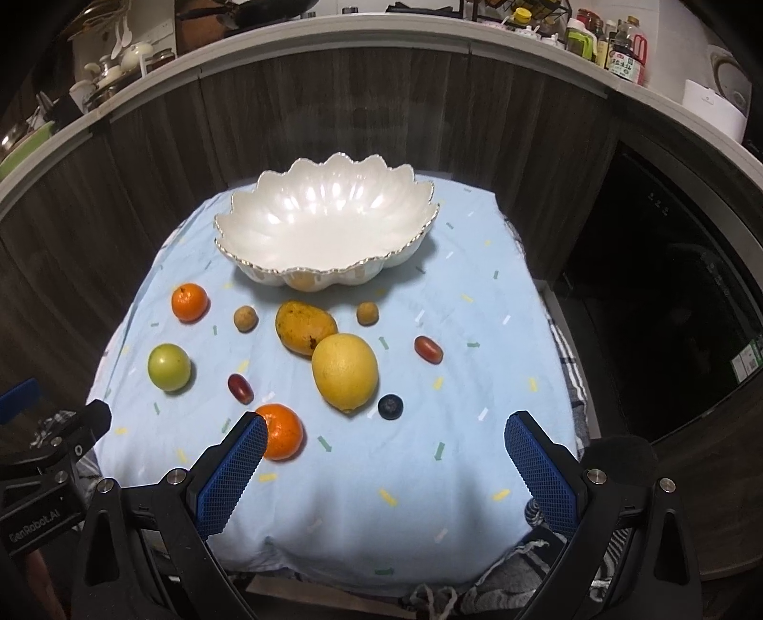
Give the lemon's coordinates in the camera frame, in centimeters, with axes x right, y down, z forward. (-3.0, 3.2, 21.8)
In centimeters, what is the displacement from the camera's optical center to the blueberry? Use the axes x right, y down, z forward. (0.4, 6.4, 23.7)
